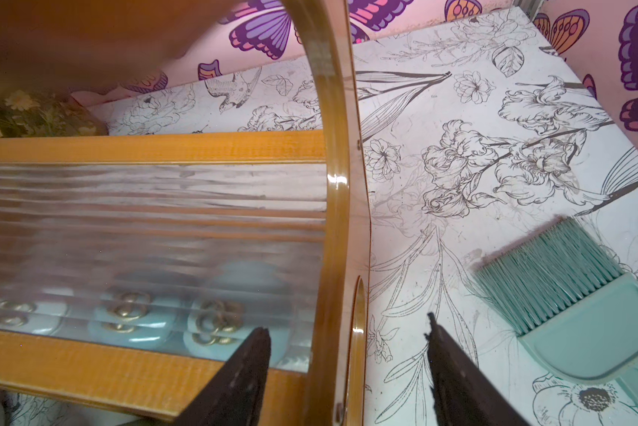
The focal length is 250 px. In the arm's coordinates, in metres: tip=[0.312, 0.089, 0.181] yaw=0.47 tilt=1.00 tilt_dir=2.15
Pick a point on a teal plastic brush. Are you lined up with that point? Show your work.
Teal plastic brush: pixel (579, 310)
Spot straight below the gripper: (348, 341)
Offset right in the picture: about 0.185 m
Offset up in the picture: about 0.029 m
Picture right, in the arm's axes = (cos(yaw), sin(yaw)) = (cos(0.47), sin(0.47)) = (0.892, 0.453)
Picture up, in the arm's axes = (-sin(yaw), cos(yaw)) = (-0.453, 0.892)
Move = offset right * picture right + offset up * picture up = 0.185 * (0.892, 0.453) + 0.029 * (-0.453, 0.892) = (0.152, 0.110) m
New position = tip + move = (0.312, 0.089) + (0.152, 0.110) = (0.464, 0.199) m
Length of the move = sqrt(0.152^2 + 0.110^2) = 0.188 m
Lined up (within 0.02 m)? 0.188 >= 0.02, so no
